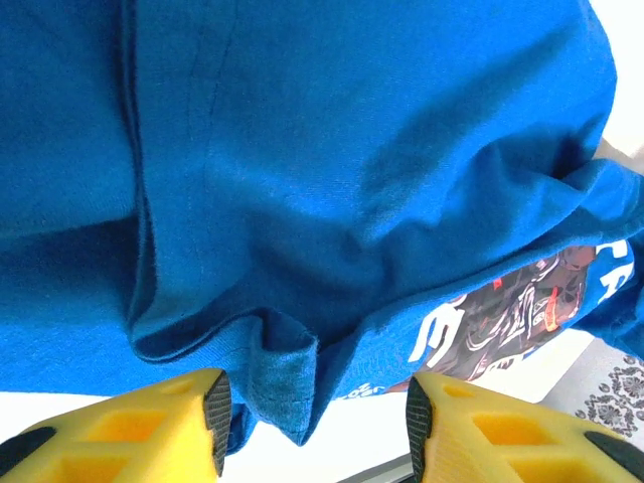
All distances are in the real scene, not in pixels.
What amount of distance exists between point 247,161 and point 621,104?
236mm

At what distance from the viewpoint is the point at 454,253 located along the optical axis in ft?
0.487

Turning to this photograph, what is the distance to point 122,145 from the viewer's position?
0.088 m

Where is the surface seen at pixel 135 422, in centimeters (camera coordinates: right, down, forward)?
(-3.3, 3.3, 7.2)

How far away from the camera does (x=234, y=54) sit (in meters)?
0.092

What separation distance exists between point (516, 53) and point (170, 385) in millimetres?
148

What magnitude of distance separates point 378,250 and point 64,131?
97 mm

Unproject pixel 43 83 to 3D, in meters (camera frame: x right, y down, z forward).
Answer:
(-0.052, -0.031, 0.075)

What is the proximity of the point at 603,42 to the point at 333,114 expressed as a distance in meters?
0.130

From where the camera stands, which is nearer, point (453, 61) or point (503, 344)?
point (453, 61)

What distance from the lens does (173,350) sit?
10.6 cm

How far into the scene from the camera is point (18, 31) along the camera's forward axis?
7.0 cm

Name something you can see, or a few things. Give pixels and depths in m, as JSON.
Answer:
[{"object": "t-shirt", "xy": [332, 181], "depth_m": 0.120}]

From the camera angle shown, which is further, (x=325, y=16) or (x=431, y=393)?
(x=325, y=16)

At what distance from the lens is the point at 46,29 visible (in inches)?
2.83

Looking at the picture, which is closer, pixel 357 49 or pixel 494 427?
pixel 494 427

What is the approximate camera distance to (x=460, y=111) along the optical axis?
0.432ft

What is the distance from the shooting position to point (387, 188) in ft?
0.426
